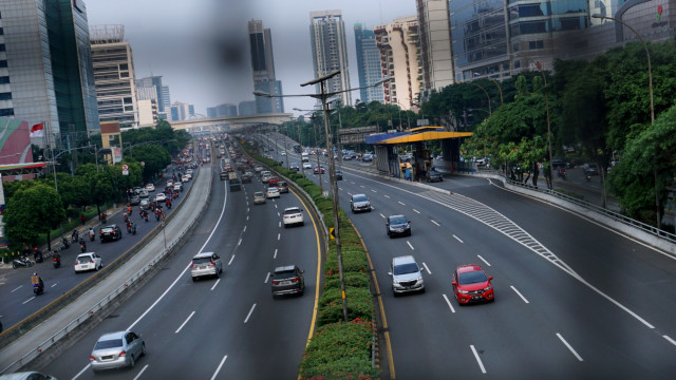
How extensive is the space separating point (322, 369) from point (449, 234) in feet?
85.3

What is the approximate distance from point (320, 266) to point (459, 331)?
1553 centimetres

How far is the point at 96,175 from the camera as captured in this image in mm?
70875

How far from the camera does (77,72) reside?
45.9m

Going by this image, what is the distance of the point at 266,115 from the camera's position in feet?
81.1

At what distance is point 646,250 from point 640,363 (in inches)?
613

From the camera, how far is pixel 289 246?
41.8 meters

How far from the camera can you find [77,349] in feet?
77.5

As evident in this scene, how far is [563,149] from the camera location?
4628 cm

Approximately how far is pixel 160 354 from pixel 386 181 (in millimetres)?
58525

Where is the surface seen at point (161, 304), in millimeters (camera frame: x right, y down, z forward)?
(-8251, 5344, 29984)

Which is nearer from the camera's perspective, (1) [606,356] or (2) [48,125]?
(1) [606,356]

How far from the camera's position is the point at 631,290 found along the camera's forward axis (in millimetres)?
22969

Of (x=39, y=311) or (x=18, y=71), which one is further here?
(x=39, y=311)

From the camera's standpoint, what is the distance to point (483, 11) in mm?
20438

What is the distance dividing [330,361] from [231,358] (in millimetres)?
5135

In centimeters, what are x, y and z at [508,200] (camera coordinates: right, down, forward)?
(1312, 77, 4944)

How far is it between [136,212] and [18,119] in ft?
58.2

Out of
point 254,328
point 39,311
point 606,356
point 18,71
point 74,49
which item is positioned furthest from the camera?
point 74,49

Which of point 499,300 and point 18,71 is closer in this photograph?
point 18,71

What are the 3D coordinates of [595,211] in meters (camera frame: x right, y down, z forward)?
(14.88, 1.25, 37.19)

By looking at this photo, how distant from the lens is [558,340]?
1792cm

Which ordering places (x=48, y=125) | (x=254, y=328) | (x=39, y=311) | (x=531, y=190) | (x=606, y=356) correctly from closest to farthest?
(x=606, y=356) → (x=254, y=328) → (x=39, y=311) → (x=531, y=190) → (x=48, y=125)
